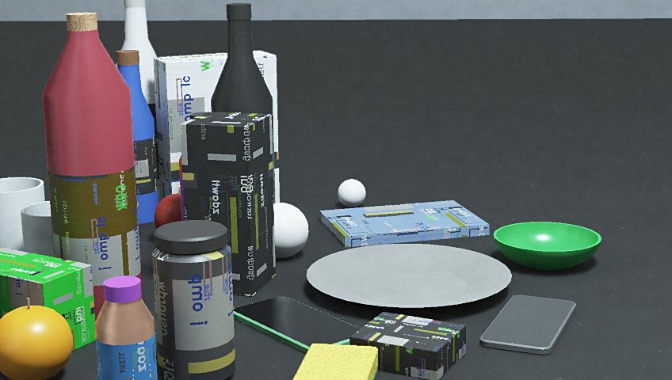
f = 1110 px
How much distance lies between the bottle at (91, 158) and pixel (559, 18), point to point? Roughly 3.521 metres.
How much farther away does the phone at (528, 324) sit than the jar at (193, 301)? Roughly 0.145 metres.
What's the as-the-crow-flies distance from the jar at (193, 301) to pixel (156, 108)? Roughly 0.632 metres.
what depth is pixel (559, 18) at Roughly 4.377 metres.
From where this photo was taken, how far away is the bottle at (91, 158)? Roughly 1.101 metres.
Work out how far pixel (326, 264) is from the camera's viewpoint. Roughly 1.273 metres.
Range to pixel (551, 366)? Roughly 1.018 metres.
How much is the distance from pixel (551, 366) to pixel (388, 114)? Roughly 1.342 metres.
